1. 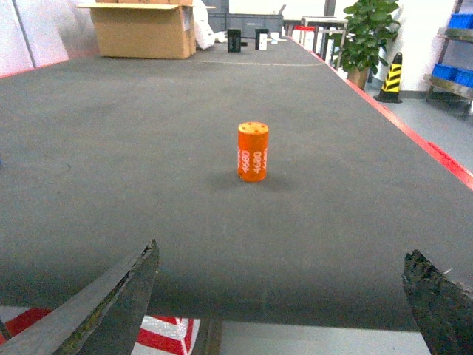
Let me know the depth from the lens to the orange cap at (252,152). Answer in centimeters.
43.7
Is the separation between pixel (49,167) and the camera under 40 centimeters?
Nope
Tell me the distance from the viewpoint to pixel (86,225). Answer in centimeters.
36.9
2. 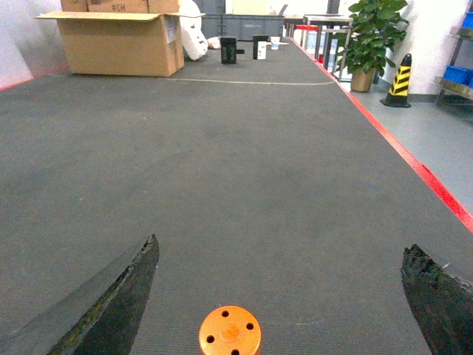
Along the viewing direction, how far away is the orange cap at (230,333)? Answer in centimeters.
21.9
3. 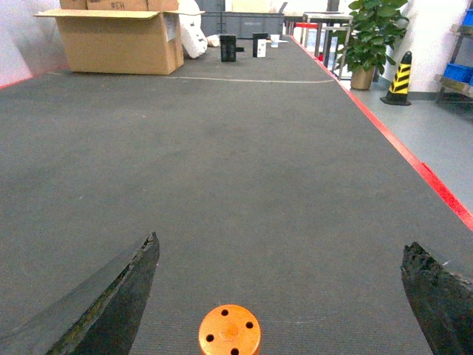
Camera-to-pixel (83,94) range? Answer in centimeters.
104.5
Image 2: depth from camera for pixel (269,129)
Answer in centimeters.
81.0
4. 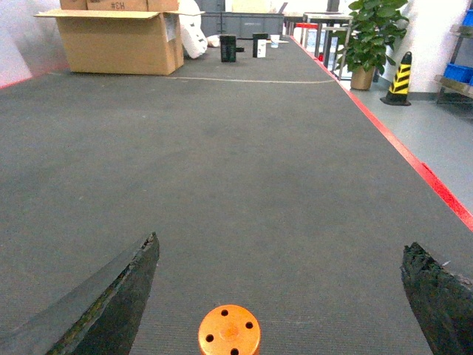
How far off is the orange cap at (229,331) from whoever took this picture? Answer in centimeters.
21.7
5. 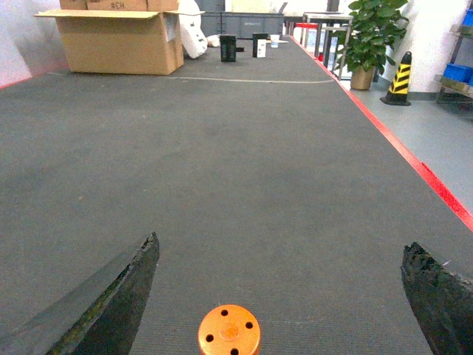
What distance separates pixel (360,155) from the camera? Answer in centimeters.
67.3
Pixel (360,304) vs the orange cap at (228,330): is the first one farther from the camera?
Yep
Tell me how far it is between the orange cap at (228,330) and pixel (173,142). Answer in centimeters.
55.1
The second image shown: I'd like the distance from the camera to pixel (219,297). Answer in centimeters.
33.2
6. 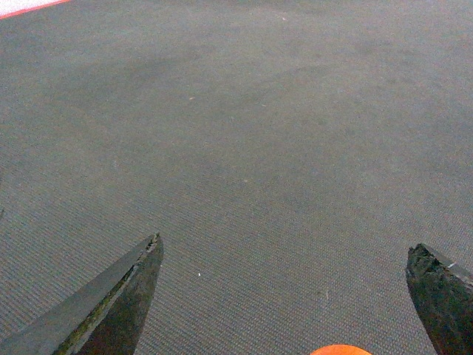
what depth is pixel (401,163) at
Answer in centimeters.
32.5
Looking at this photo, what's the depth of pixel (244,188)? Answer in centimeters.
29.3
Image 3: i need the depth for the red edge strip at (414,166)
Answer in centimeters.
62.9
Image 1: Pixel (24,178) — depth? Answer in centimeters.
46.2
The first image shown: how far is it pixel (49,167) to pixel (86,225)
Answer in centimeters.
19.7
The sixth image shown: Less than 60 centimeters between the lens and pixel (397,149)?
Yep
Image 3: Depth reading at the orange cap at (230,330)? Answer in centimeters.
22.1
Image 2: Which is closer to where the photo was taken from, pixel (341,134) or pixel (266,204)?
pixel (266,204)
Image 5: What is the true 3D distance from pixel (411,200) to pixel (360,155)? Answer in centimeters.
18.6
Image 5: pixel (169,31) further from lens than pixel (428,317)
Yep
